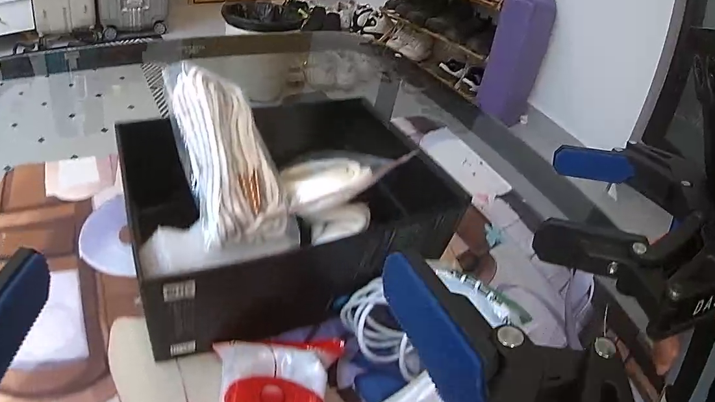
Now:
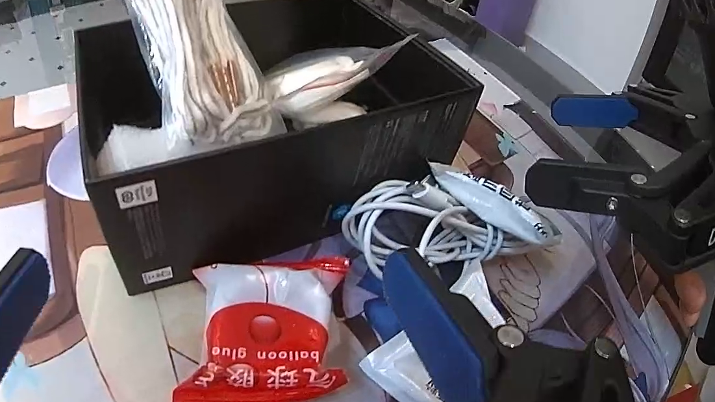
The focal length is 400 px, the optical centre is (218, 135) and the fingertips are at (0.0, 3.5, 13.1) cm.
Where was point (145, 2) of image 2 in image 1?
[186, 114]
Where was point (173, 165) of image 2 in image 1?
[210, 269]
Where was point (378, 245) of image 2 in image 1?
[370, 329]
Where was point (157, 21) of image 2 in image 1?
[196, 133]
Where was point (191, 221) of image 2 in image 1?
[216, 306]
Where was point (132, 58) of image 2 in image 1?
[170, 160]
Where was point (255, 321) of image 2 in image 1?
[264, 390]
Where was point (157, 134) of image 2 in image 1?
[193, 237]
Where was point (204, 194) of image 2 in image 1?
[229, 287]
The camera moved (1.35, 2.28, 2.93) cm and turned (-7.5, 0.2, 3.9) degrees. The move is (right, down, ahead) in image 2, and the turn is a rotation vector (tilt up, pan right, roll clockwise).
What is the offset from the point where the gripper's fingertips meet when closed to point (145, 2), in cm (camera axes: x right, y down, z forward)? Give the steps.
In image 1: (186, 114)
Lens distortion: too large to triangulate
Depth ≈ 16.4 cm
Right of the camera ≈ -3.1 cm
Down from the camera ≈ -5.7 cm
From the fingertips = (right, down, depth) − fingertips = (-3.1, -5.7, 16.4) − (0.0, 3.5, 13.1) = (-3.1, -9.2, 3.3) cm
Would the fingertips close on that exact spot? no
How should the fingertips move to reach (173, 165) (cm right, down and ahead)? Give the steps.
In image 1: (210, 269)
Lens distortion: too large to triangulate
Depth ≈ 12.2 cm
Right of the camera = (x − centre x) × depth / focal length = (173 − 218) × 12.2 / 400 = -1.4 cm
Down from the camera = (y − centre y) × depth / focal length = (165 − 135) × 12.2 / 400 = 0.9 cm
From the fingertips = (right, down, depth) − fingertips = (-1.4, 0.9, 12.2) − (0.0, 3.5, 13.1) = (-1.4, -2.6, -0.9) cm
Would the fingertips close on that exact spot? no
